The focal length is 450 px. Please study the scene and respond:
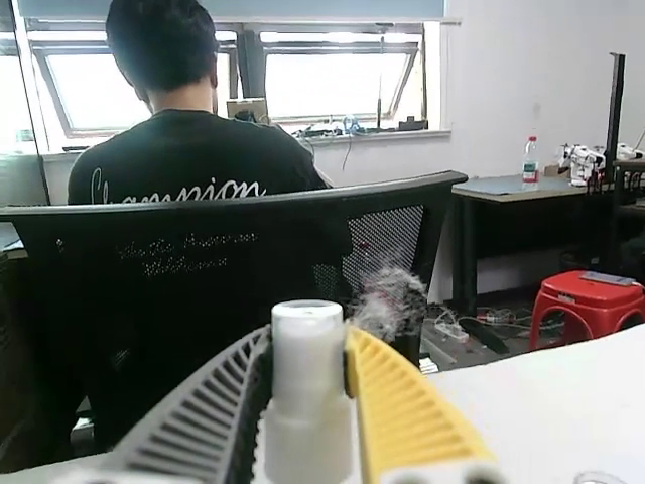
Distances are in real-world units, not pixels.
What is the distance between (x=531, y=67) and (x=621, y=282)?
1.195m

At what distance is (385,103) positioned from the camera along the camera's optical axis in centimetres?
220.5

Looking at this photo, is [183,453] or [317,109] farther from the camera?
[317,109]

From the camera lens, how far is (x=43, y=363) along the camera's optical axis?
157.3 cm

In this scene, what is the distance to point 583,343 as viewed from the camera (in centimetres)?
48.3

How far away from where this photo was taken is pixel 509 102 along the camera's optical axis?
2.218 meters

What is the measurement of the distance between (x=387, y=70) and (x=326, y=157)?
21.20 inches

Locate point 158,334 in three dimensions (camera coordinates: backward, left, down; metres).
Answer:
(-0.539, 0.194, 0.107)

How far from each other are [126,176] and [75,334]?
254 millimetres

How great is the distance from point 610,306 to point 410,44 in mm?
1433

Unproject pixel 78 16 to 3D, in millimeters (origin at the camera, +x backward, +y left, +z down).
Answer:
(-1731, 932, -864)

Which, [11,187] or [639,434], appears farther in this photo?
[11,187]

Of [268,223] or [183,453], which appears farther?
[268,223]

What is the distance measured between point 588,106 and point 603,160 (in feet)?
1.911

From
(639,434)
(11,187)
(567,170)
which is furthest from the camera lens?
(567,170)

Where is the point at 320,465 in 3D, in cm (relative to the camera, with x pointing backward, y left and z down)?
(-12.2, 0.1, 5.9)

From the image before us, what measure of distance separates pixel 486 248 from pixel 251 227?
1.986 metres

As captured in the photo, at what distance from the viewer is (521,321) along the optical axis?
212.4 centimetres

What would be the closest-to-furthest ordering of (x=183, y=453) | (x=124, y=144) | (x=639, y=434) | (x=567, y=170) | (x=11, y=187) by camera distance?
(x=183, y=453), (x=639, y=434), (x=124, y=144), (x=11, y=187), (x=567, y=170)

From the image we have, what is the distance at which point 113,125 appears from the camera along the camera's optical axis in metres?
1.925

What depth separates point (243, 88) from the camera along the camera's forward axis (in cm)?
196.9

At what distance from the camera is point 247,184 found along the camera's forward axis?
713 millimetres

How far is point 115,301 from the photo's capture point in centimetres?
50.6
